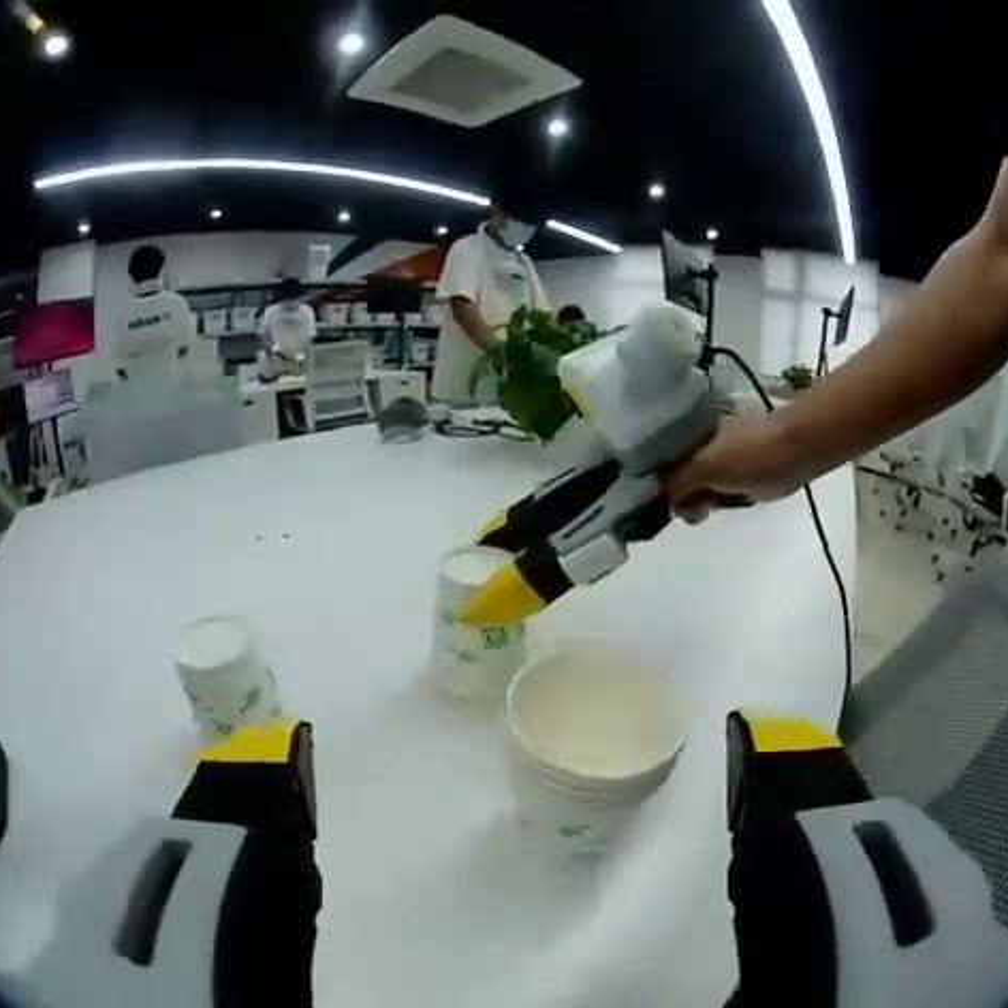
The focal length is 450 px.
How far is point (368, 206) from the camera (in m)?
4.421
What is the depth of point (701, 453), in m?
0.231
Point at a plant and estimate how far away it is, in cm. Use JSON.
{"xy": [520, 364], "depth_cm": 78.2}
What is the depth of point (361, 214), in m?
4.572
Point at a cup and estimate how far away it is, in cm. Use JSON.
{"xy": [227, 682], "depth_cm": 19.4}
